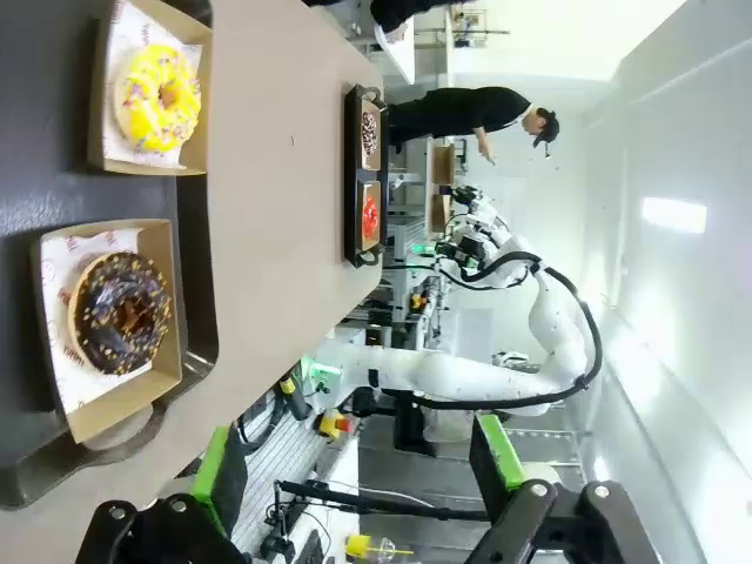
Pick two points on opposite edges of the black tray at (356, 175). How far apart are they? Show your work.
Actual size ≈ 40.7 cm
Edges: (366, 88), (366, 264)
Size in pixels = 264 − 88 = 176 px
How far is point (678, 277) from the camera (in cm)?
241.4
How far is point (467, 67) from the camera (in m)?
3.848
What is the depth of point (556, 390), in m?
0.980
